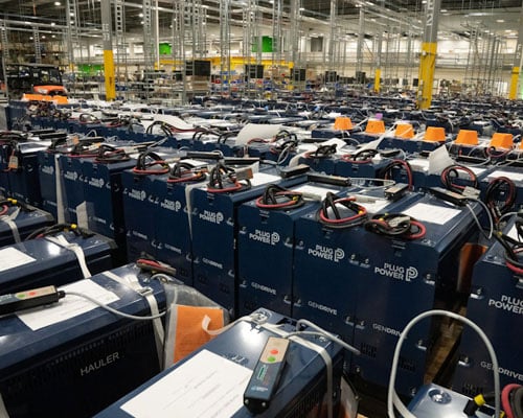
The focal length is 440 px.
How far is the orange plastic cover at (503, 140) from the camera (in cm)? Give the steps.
Edges: (489, 142), (513, 142)
Physical size ≈ 26.2 cm
Size in the image = 513 − 489 = 24 px
Depth = focal length × physical size ÷ size in the image = 440 × 26.2 ÷ 24 = 480.3 cm
